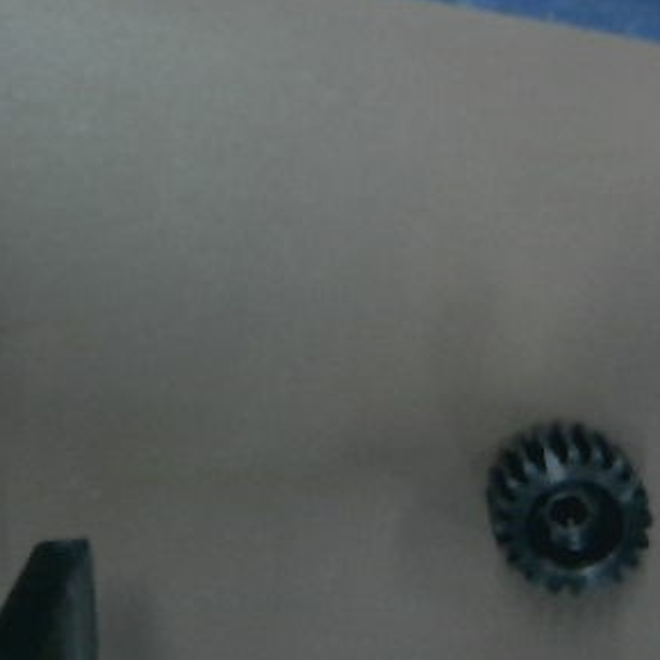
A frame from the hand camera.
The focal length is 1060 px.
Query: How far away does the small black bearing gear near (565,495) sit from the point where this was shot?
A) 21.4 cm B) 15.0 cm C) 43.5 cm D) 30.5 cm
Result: B) 15.0 cm
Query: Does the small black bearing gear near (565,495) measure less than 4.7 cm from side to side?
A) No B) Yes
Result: B) Yes
